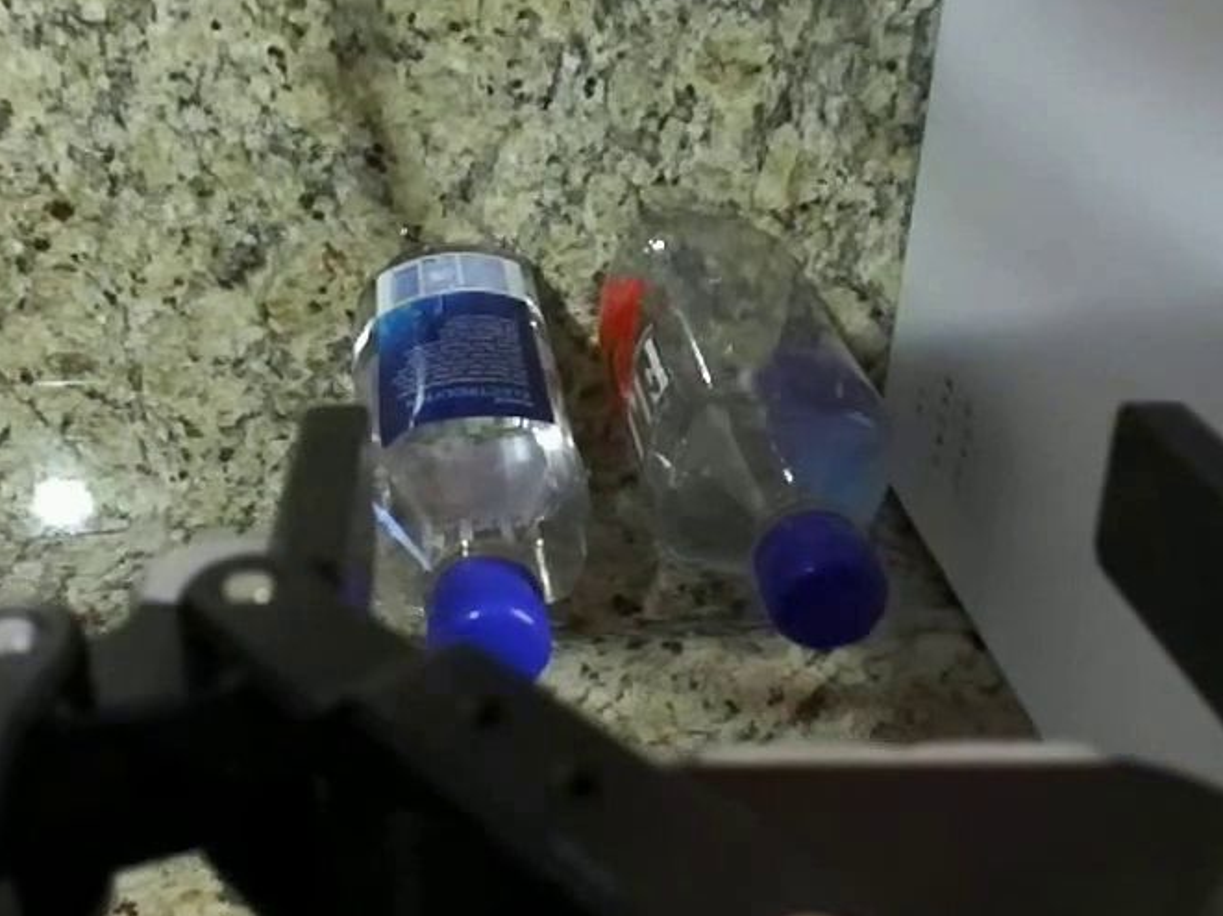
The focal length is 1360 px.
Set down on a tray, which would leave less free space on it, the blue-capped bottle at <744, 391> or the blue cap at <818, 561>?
The blue-capped bottle.
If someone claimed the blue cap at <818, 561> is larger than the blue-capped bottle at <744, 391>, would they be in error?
Yes.
